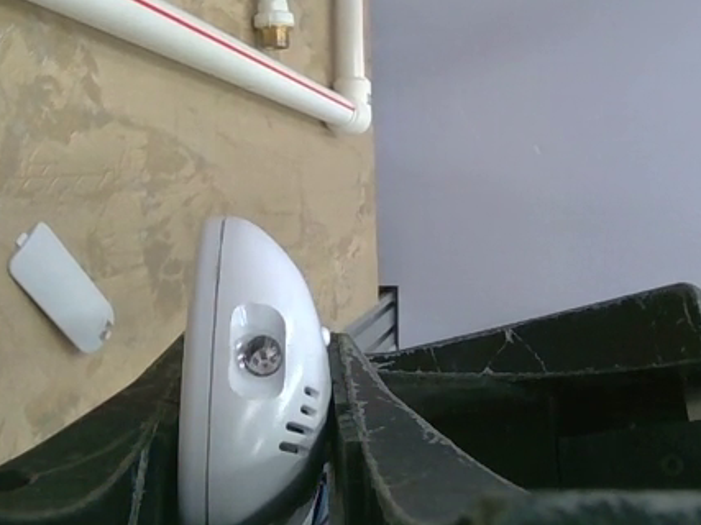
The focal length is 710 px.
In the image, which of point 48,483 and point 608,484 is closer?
point 48,483

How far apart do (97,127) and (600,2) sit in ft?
1.988

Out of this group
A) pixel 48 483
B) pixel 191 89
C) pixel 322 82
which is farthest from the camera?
pixel 322 82

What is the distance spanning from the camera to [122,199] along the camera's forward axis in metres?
0.337

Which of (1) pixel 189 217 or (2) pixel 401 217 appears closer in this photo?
(1) pixel 189 217

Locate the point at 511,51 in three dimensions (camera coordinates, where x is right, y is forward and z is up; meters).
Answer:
(0.176, 0.773, 0.232)

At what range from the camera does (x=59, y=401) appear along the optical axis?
29.9 centimetres

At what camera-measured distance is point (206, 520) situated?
9.9 centimetres

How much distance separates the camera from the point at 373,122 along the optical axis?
818mm

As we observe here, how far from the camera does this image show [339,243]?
0.655m

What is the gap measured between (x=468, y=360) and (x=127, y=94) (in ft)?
0.749

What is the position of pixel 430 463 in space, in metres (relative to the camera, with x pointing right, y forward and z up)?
(0.009, 0.081, -0.023)

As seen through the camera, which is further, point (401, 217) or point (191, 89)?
point (401, 217)

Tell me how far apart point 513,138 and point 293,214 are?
0.341 meters

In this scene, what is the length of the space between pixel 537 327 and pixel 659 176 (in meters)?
0.624

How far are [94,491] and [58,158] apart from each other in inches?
10.08

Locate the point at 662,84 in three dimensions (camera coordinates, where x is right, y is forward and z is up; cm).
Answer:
(32.1, 73.5, 18.4)

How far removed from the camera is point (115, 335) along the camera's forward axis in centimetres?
33.6

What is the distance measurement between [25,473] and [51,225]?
0.237 meters

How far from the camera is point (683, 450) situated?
7.15 inches

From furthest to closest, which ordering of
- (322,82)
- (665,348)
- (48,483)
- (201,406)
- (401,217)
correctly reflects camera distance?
(401,217)
(322,82)
(665,348)
(201,406)
(48,483)

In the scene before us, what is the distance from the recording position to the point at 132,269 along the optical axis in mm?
346

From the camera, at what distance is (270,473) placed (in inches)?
4.02
